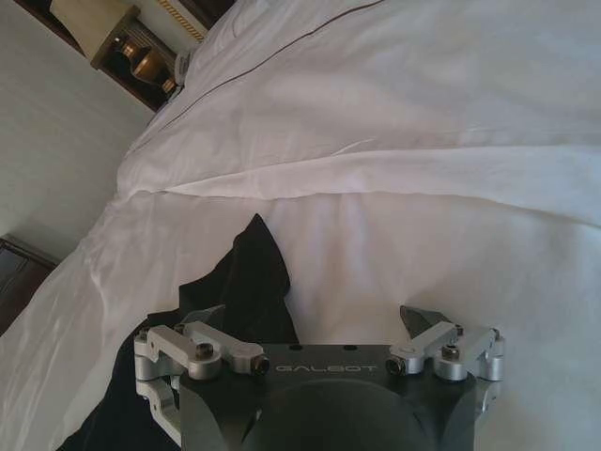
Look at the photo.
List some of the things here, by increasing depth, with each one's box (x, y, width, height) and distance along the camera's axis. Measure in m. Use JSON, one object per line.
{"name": "white bed sheet", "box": [0, 0, 601, 450], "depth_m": 0.207}
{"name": "black cloth", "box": [59, 215, 239, 236], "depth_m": 0.324}
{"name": "table lamp", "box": [50, 0, 126, 94], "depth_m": 1.940}

